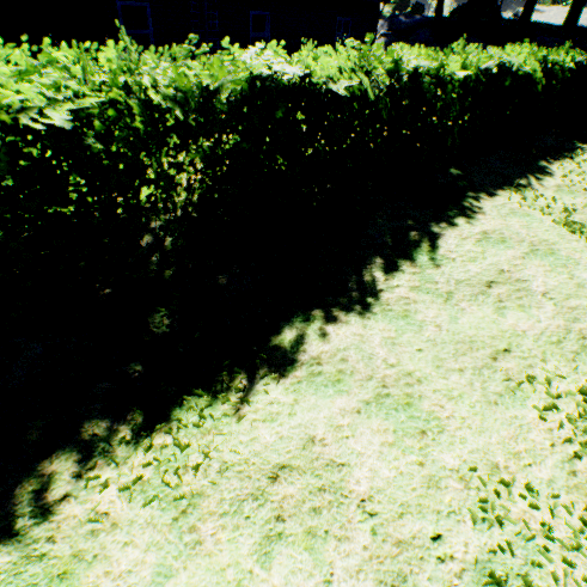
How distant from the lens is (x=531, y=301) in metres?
5.16

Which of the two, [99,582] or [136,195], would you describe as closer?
[99,582]

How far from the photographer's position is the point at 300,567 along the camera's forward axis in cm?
272

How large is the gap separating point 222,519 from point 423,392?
2184 millimetres

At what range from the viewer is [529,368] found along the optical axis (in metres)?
4.32

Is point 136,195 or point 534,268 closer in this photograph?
point 136,195

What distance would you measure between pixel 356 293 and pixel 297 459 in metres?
2.50

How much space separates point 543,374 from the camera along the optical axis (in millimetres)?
4261

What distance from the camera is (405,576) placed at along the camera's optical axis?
2.65 meters

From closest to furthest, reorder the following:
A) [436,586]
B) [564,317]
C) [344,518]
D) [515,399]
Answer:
[436,586], [344,518], [515,399], [564,317]

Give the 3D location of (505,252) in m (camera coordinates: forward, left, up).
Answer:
(5.89, -3.31, 0.65)

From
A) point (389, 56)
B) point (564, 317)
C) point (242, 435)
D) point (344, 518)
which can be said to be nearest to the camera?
point (344, 518)

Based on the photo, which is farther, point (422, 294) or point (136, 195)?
point (422, 294)

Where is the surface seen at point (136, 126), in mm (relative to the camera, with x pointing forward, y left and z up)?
(4292, 1790, 1927)

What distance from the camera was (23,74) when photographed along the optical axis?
3318 mm

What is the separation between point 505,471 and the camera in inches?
130

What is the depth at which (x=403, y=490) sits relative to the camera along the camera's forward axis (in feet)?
10.1

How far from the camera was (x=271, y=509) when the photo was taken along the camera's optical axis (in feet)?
9.85

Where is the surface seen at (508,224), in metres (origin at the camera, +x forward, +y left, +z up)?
(6.61, -3.81, 1.24)

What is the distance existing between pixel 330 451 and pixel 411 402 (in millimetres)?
1019

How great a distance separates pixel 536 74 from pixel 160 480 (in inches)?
533

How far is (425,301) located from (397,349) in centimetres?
112

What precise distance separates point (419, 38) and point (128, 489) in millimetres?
33214
